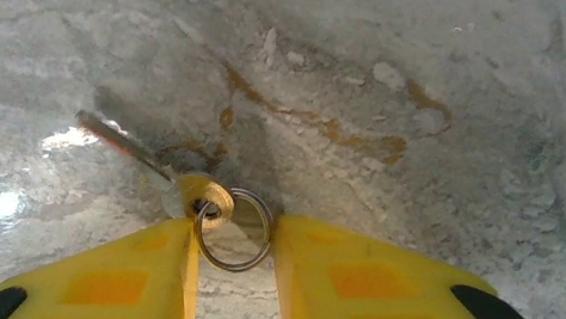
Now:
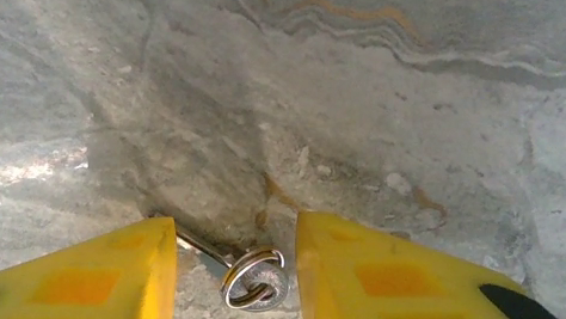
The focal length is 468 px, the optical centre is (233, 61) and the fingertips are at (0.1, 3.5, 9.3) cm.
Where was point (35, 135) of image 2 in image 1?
out of view
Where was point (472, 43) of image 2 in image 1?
out of view
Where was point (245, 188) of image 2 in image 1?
[205, 80]
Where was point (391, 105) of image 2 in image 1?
out of view
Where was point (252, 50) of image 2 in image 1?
out of view
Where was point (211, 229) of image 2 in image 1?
[171, 130]
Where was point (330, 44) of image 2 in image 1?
out of view
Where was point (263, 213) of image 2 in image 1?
[228, 111]
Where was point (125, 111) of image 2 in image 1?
out of view
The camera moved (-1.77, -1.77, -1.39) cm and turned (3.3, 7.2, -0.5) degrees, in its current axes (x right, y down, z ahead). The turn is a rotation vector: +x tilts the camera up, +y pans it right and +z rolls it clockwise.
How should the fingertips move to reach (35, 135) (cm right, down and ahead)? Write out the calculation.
Same point in image 1: out of view, so can't triangulate
Depth by eye ≈ 9.0 cm
Right of the camera = (x - centre x) · depth / focal length = (35 - 233) · 9.0 / 468 = -3.8 cm
Down from the camera = (y - centre y) · depth / focal length = (135 - 61) · 9.0 / 468 = 1.4 cm
From the fingertips = (right, down, depth) - fingertips = (-3.8, 1.4, 9.0) - (0.1, 3.5, 9.3) = (-3.9, -2.1, -0.3) cm
Would the fingertips close on that exact spot? no
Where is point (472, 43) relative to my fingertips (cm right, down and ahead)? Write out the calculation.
Same point in image 1: out of view, so can't triangulate
Depth by eye ≈ 8.6 cm
Right of the camera = (x - centre x) · depth / focal length = (472 - 233) · 8.6 / 468 = 4.4 cm
Down from the camera = (y - centre y) · depth / focal length = (43 - 61) · 8.6 / 468 = -0.3 cm
From the fingertips = (right, down, depth) - fingertips = (4.4, -0.3, 8.6) - (0.1, 3.5, 9.3) = (4.3, -3.8, -0.7) cm
Would the fingertips close on that exact spot? no
